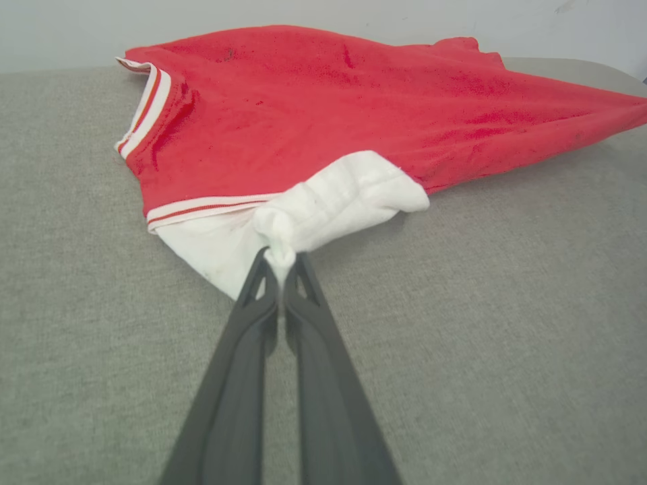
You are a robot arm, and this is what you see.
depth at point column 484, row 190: 0.266 m
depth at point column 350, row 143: 0.259 m
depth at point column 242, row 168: 0.226 m
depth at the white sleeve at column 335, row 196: 0.169 m
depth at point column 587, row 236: 0.260 m
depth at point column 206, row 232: 0.181 m
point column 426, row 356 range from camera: 0.185 m
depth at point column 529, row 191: 0.275 m
